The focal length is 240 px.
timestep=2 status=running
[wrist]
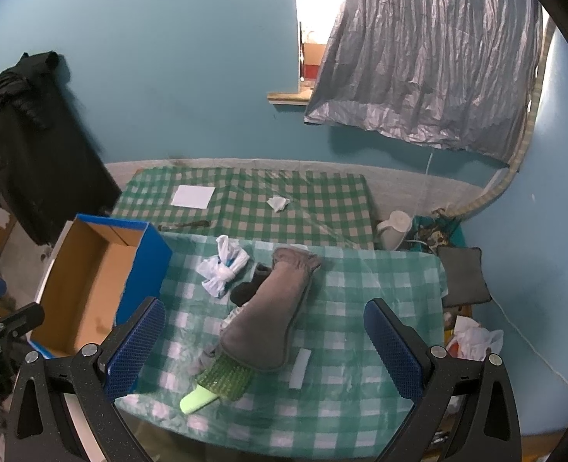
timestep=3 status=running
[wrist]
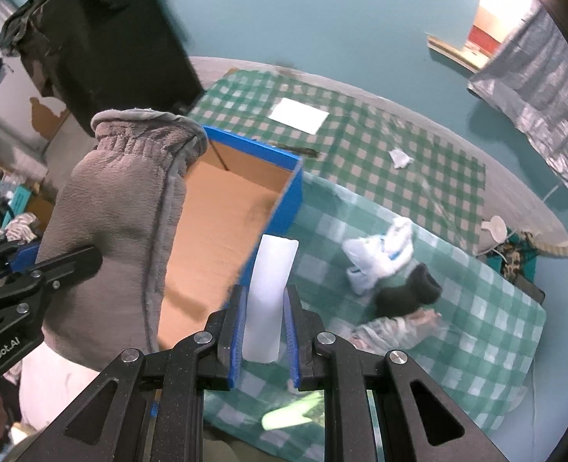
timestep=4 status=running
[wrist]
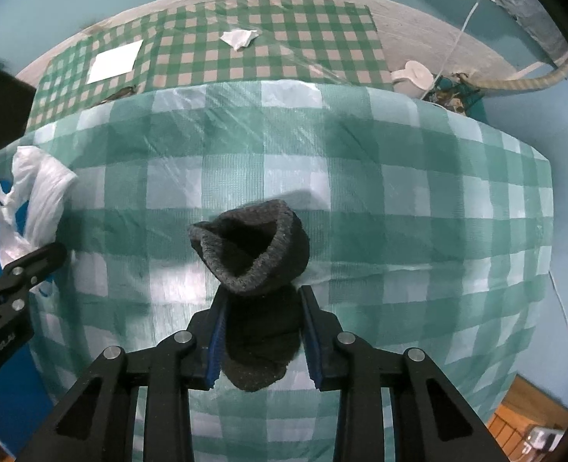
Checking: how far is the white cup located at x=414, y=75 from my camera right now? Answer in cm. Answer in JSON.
{"answer_cm": 57.1}

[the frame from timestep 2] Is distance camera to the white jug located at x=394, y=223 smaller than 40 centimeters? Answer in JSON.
{"answer": false}

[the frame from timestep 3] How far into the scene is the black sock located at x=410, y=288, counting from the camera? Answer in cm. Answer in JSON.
{"answer_cm": 25.9}

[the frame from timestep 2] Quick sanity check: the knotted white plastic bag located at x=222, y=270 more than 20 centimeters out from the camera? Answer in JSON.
{"answer": true}

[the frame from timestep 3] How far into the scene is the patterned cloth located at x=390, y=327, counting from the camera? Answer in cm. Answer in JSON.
{"answer_cm": 22.8}

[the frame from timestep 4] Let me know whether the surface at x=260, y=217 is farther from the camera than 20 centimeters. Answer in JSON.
{"answer": false}

